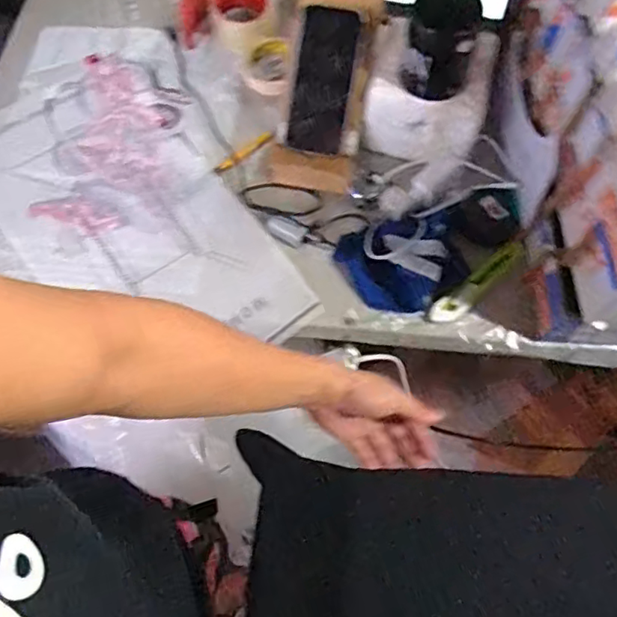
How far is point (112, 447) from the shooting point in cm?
78.8

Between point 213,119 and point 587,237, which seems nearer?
point 587,237

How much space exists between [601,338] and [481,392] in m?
0.81

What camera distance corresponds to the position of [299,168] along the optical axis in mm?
755

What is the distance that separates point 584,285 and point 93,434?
0.63 m

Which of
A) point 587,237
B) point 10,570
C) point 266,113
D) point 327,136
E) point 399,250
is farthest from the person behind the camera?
point 266,113

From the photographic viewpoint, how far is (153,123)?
0.84 m

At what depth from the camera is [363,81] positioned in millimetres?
713

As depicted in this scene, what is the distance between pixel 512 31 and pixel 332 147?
10.72 inches

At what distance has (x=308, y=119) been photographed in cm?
74.8

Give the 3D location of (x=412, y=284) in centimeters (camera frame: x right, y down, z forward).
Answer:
(12.5, -2.9, 69.0)

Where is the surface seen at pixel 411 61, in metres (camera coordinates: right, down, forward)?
(0.119, -0.284, 0.662)

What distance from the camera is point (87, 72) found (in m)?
0.89

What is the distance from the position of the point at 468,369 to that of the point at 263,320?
2.868ft

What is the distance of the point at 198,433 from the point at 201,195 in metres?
0.33

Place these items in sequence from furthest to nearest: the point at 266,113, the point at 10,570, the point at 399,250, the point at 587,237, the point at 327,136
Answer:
the point at 266,113 → the point at 327,136 → the point at 399,250 → the point at 587,237 → the point at 10,570

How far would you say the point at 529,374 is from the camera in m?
1.41

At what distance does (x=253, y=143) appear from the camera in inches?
32.06

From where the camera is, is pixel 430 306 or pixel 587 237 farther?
pixel 430 306

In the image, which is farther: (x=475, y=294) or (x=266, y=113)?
(x=266, y=113)

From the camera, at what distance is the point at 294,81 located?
2.460ft

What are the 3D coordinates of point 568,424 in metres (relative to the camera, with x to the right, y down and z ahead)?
(0.635, 0.284, 1.402)

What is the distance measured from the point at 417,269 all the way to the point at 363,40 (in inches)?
11.48
